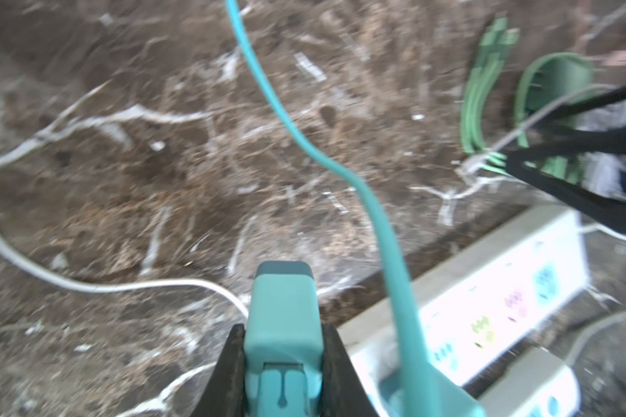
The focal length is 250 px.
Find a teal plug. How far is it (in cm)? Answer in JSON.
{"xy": [283, 342], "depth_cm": 7.4}
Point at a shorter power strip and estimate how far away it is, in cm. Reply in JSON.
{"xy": [538, 391], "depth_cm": 23.1}
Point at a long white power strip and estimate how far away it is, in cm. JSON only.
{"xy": [486, 296], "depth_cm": 20.2}
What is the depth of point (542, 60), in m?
0.25
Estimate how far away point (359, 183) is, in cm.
19.5
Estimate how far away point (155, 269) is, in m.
0.16
